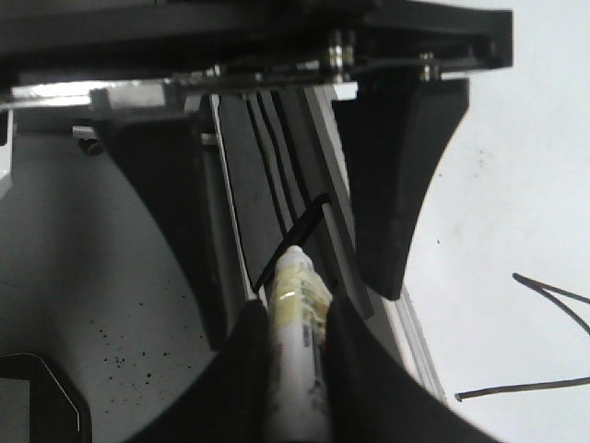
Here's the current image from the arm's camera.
Prompt: How much farther off is the spot at pixel (29, 221) than the spot at pixel (529, 24)?
Response: About 797 mm.

Prompt: From the camera's point of view, is the spot at pixel (70, 79) or the spot at pixel (124, 375) farther away?
Response: The spot at pixel (124, 375).

Prompt: how far is the spot at pixel (529, 24) from the spot at pixel (29, 221) in real life
Response: About 1192 mm.

Prompt: The spot at pixel (125, 89) vs the spot at pixel (68, 327), which is nearer the lens?
Response: The spot at pixel (125, 89).

Prompt: Please estimate how far the spot at pixel (70, 79) lies from the spot at pixel (68, 327).
Response: About 1098 mm.

